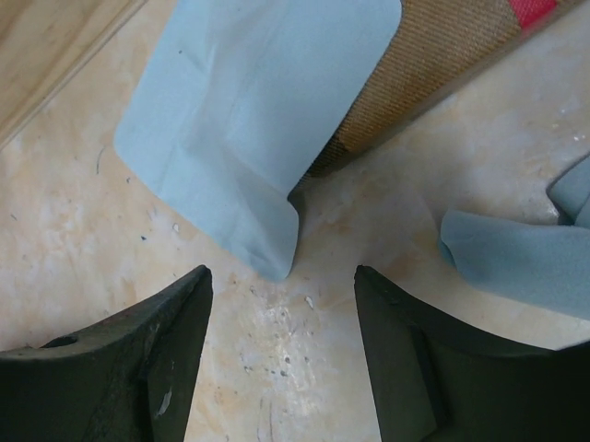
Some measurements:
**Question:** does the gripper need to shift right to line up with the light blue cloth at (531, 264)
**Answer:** yep

